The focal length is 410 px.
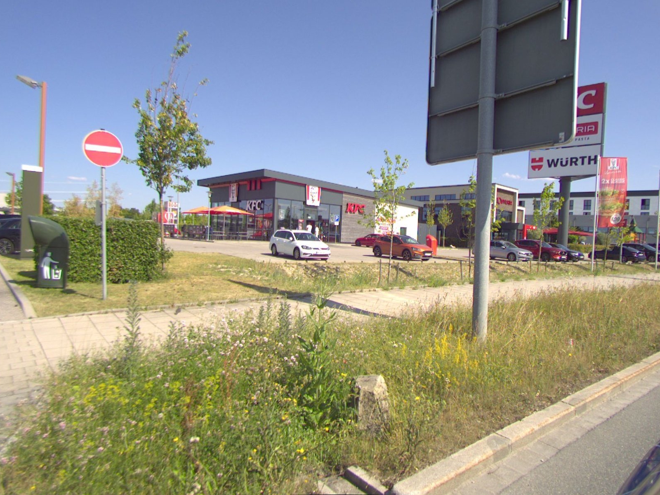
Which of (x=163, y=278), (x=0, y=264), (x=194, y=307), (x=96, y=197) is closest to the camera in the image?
(x=194, y=307)

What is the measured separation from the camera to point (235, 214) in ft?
135

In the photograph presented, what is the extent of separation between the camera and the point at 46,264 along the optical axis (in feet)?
26.8

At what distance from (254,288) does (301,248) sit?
10.7 m

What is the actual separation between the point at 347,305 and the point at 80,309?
4503mm

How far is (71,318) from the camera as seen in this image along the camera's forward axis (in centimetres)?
606

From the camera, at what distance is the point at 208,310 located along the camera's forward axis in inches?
276

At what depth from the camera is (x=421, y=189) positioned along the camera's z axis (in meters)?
71.5

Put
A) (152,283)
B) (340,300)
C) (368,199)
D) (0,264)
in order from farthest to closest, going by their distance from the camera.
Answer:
(368,199), (0,264), (152,283), (340,300)

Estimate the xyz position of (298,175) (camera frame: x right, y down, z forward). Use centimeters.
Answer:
(-315, -682, 4057)

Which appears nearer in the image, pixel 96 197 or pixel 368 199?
pixel 368 199

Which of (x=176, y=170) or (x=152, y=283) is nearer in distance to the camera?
(x=152, y=283)

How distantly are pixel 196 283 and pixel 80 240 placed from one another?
2649mm

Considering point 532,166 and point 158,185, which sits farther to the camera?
point 532,166

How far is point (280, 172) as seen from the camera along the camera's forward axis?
128 feet

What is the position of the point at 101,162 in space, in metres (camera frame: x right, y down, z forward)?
(-3.89, -1.40, 7.06)

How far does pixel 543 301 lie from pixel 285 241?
14976mm

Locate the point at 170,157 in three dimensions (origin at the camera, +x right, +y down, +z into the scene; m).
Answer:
(-4.33, -2.36, 11.26)

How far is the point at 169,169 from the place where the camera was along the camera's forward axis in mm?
10316

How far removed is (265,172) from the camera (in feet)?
125

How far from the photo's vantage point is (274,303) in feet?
25.7

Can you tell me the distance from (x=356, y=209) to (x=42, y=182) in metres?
34.0

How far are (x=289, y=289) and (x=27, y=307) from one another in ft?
15.8
